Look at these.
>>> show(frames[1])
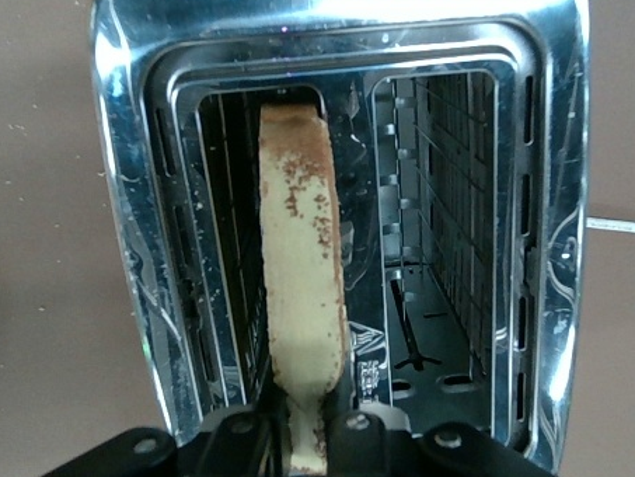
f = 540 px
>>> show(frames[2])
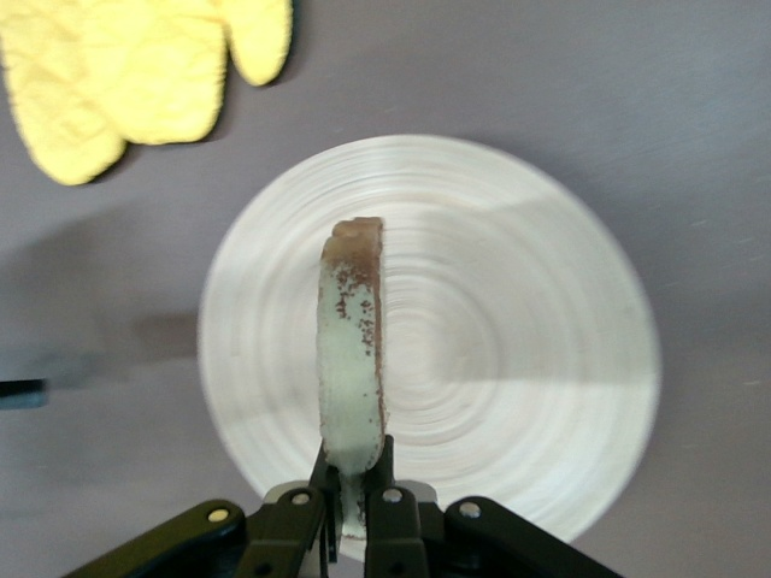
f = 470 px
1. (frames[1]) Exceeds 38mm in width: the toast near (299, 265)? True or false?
False
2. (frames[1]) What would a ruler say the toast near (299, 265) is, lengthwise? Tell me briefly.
I'd say 100mm.
